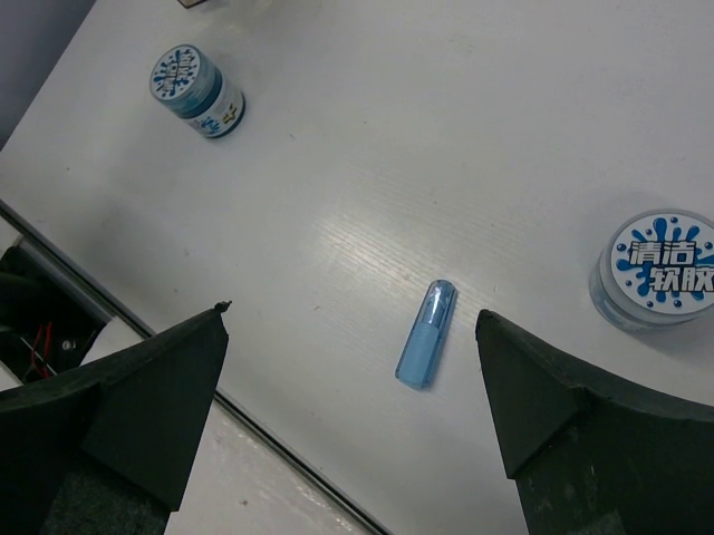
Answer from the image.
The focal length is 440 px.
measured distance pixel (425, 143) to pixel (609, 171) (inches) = 5.8
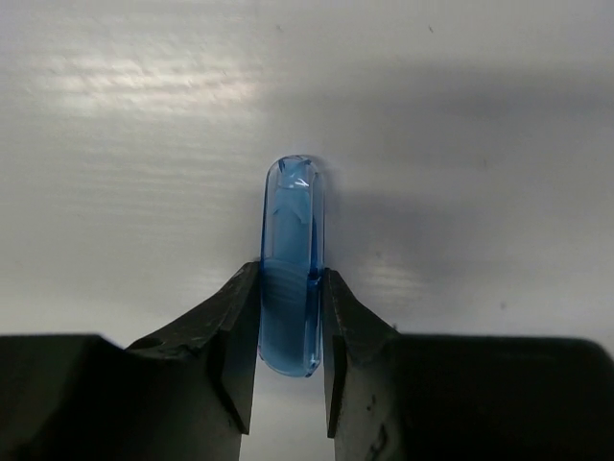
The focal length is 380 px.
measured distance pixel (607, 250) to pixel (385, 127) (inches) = 4.2
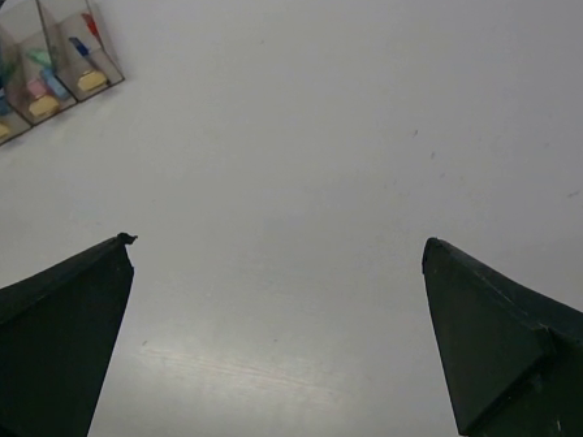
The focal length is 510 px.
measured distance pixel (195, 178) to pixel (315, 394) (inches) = 11.8
